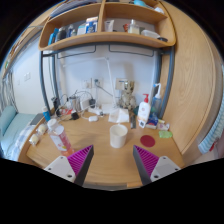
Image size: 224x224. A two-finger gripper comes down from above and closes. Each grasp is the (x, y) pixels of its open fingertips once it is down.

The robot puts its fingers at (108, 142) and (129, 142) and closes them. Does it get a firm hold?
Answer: No

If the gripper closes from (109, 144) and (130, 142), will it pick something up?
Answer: No

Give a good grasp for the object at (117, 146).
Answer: [[108, 133], [128, 135]]

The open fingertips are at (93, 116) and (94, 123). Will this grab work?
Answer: Yes

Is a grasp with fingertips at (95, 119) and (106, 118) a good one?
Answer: No

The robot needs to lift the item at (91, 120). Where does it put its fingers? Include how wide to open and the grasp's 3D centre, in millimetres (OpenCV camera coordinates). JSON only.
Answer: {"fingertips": [[88, 120], [99, 119]], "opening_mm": 79, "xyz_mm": [-121, 54, 567]}

